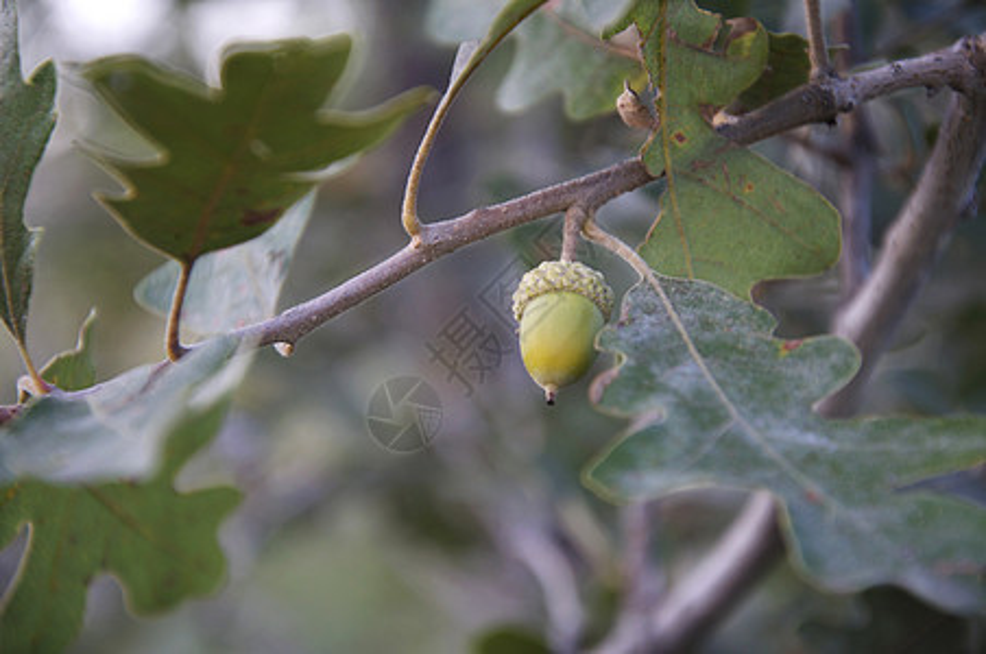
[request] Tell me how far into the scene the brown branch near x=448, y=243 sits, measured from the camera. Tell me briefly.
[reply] About 0.214 metres from the camera.
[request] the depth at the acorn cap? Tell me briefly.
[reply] That's 0.220 metres.
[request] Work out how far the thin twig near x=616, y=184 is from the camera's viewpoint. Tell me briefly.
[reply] Somewhere near 0.221 metres.
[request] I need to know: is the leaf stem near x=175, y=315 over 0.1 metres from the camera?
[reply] Yes.
